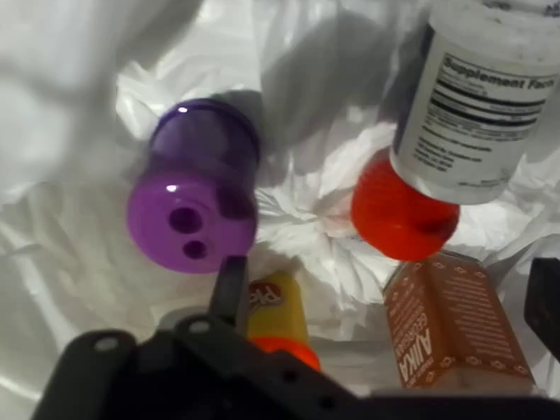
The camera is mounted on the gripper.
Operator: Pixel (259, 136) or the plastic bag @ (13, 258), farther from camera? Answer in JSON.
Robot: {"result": "pixel (259, 136)"}
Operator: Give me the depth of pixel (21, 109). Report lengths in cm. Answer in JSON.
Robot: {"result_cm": 13.3}
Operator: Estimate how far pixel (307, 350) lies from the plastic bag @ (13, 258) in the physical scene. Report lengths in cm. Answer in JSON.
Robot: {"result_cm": 13.0}
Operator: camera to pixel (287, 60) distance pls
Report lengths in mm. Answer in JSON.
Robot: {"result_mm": 197}
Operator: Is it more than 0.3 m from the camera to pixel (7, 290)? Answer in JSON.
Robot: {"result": false}
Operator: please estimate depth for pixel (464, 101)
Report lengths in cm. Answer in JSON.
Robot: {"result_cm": 16.7}
